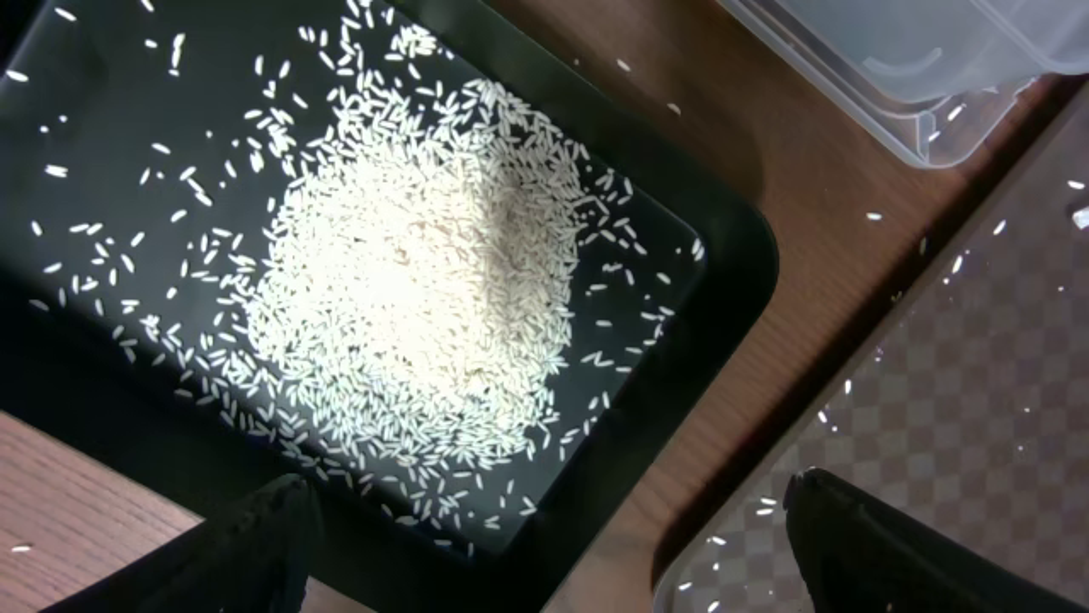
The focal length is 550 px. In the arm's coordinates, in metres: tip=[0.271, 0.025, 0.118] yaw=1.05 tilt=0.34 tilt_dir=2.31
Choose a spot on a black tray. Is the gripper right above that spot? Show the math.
Black tray: at (164, 443)
Going straight down, the gripper lands at: (513, 352)
Offset right in the image ~ -0.125 m
Offset up in the image ~ -0.029 m
Image right, in the arm's axes = (cos(yaw), sin(yaw)) = (cos(1.05), sin(1.05)) = (0.498, 0.867)
Image up, in the arm's axes = (-sin(yaw), cos(yaw)) = (-0.867, 0.498)
Move = offset right * image right + offset up * image up = -0.125 * (0.498, 0.867) + (-0.029) * (-0.867, 0.498) = (-0.037, -0.123) m
Goal = tip + move = (0.271, 0.025) + (-0.037, -0.123) = (0.234, -0.098) m
Length of the move = sqrt((-0.037)**2 + (-0.123)**2) = 0.128 m
Lined up (within 0.02 m)? 0.128 >= 0.02, so no
